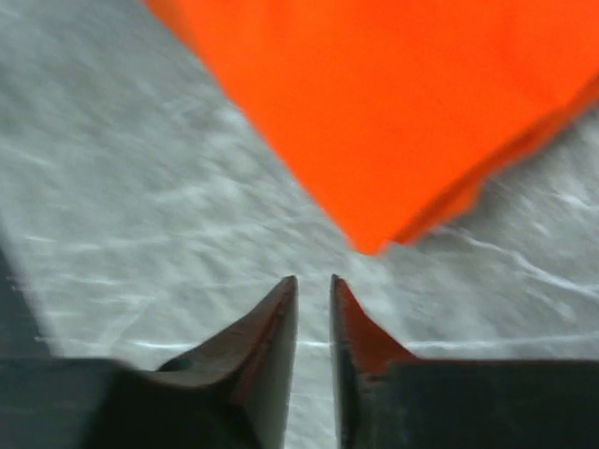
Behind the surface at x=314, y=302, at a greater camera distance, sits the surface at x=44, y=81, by 10 cm.
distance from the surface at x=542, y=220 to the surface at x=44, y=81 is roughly 36 cm
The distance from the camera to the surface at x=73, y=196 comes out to 35 cm.
